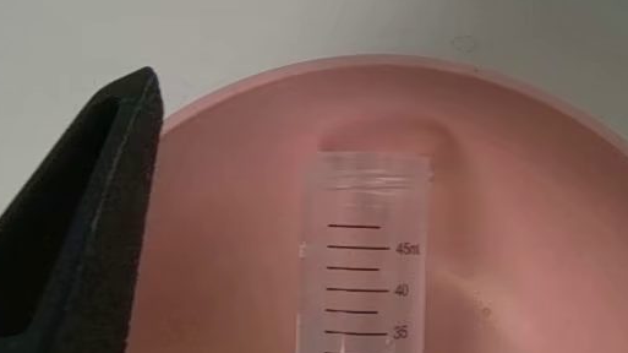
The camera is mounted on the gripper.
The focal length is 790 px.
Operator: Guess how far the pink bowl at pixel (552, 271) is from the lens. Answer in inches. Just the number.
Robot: 7.6
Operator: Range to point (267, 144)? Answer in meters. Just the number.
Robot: 0.188
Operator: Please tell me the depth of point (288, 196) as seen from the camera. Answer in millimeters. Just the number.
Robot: 202
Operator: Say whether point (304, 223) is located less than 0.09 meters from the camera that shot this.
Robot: nope
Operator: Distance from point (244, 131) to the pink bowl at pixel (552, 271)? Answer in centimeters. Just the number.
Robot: 8.2
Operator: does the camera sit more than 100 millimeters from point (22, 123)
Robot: yep
